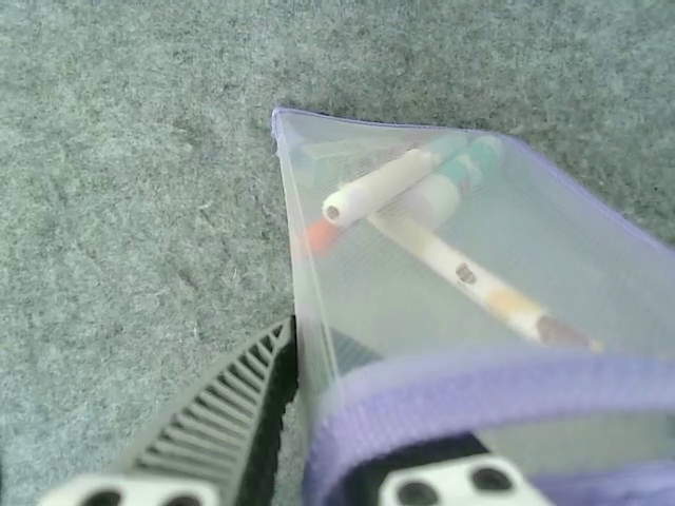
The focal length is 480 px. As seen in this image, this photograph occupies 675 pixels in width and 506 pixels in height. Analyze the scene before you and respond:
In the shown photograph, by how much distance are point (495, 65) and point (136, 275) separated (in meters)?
0.232

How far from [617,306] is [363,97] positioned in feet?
0.562

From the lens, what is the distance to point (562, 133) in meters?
0.278

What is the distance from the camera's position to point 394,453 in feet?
0.268

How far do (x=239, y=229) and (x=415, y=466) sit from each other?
0.203 metres

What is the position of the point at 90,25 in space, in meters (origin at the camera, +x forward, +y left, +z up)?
(0.251, 0.129, 0.120)

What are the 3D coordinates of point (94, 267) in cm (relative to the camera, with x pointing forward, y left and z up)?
(25.8, 13.0, -0.7)

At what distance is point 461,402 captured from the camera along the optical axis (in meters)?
0.091

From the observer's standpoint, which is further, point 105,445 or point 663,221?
point 663,221

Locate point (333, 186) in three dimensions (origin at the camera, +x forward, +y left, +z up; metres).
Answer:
(0.230, 0.001, 0.033)

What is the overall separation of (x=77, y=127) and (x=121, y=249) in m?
0.068

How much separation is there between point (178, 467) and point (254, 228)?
0.635ft

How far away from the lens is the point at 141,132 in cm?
25.6

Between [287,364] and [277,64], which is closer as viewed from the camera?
[287,364]

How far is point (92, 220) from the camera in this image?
25.6cm

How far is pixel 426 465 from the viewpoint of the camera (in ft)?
0.258

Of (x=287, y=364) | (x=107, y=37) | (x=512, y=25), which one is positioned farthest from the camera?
(x=512, y=25)

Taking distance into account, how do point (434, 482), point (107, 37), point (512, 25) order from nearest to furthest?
point (434, 482), point (107, 37), point (512, 25)

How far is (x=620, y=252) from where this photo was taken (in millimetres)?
261

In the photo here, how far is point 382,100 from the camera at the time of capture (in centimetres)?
26.8

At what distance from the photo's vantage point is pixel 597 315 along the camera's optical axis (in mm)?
232

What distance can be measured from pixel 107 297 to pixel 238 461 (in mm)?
208

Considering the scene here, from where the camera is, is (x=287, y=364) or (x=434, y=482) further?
(x=287, y=364)
